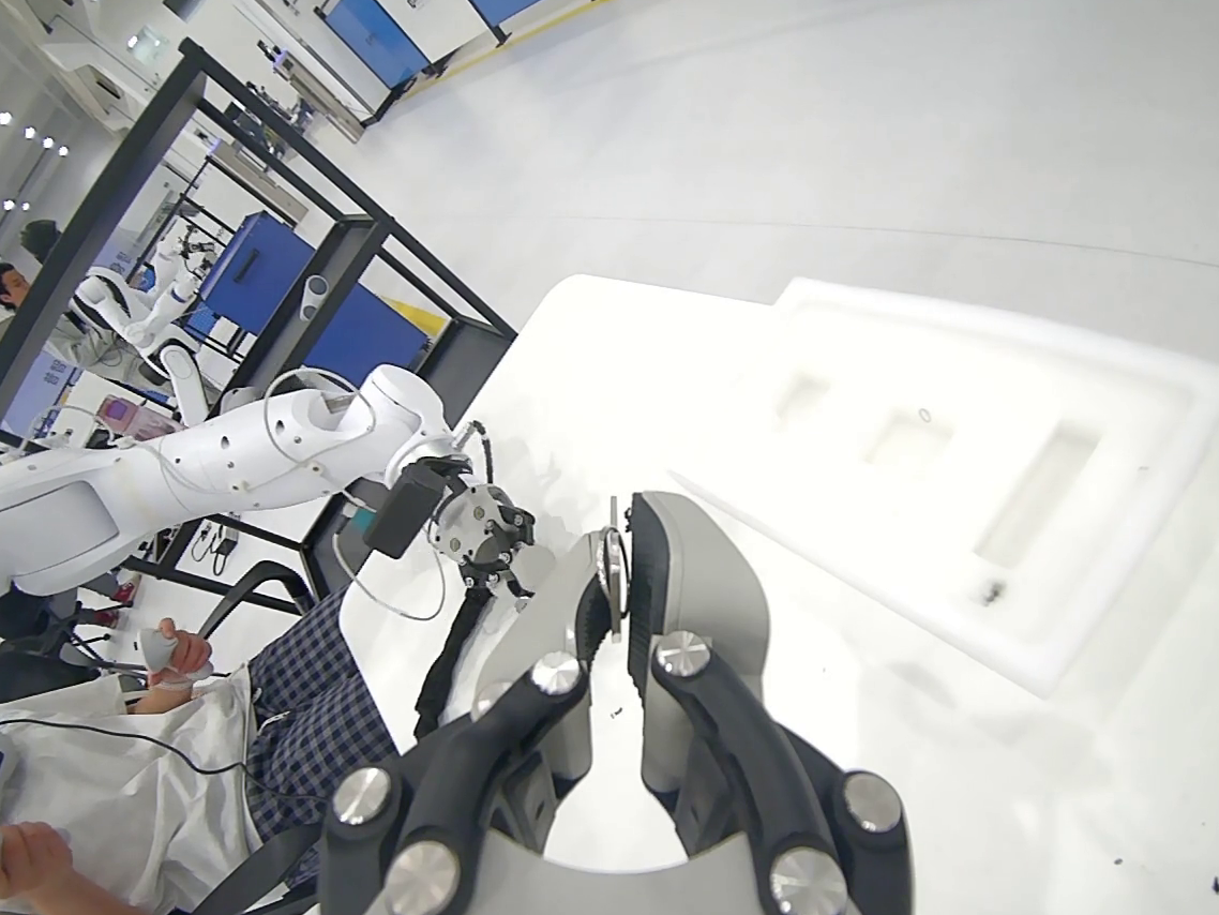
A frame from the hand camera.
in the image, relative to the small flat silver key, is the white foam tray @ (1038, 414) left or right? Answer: Right.
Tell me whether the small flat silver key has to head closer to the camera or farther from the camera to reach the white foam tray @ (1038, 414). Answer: Farther.
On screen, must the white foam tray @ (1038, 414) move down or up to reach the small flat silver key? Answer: Down.
